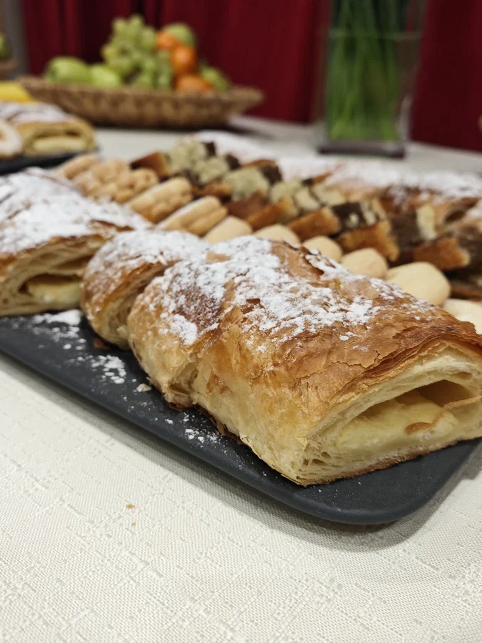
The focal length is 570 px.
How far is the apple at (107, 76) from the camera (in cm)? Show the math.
Endpoints: (90, 77), (120, 77)
Physical span ≈ 6.6 cm
Span in the image = 120 - 90 = 30 px
Depth = focal length · physical span / span in the image = 570 · 6.6 / 30 = 125.4 cm
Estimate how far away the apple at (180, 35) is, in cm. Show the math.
Endpoints: (163, 27), (195, 46)
Physical span ≈ 8.2 cm
Span in the image = √((195 - 163)² + (46 - 27)²) = 37 px
Depth = focal length · physical span / span in the image = 570 · 8.2 / 37 = 126.3 cm
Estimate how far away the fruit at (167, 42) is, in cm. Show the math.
Endpoints: (156, 43), (182, 43)
Physical span ≈ 5.8 cm
Span in the image = 182 - 156 = 26 px
Depth = focal length · physical span / span in the image = 570 · 5.8 / 26 = 127.2 cm
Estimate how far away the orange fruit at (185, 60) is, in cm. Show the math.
Endpoints: (182, 44), (182, 75)
Physical span ≈ 6.6 cm
Span in the image = 75 - 44 = 31 px
Depth = focal length · physical span / span in the image = 570 · 6.6 / 31 = 121.4 cm
